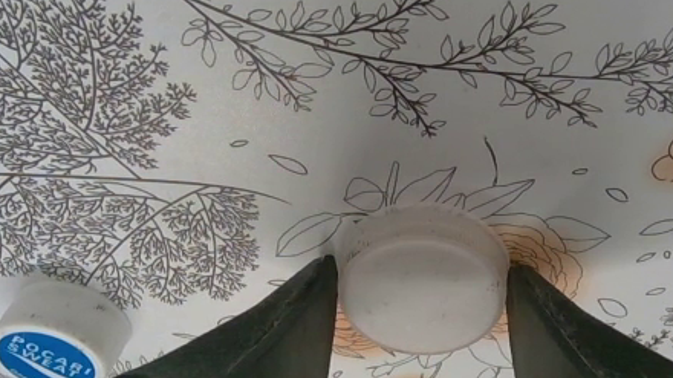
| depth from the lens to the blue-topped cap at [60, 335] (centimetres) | 14.8 |
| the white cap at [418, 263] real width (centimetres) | 3.8 |
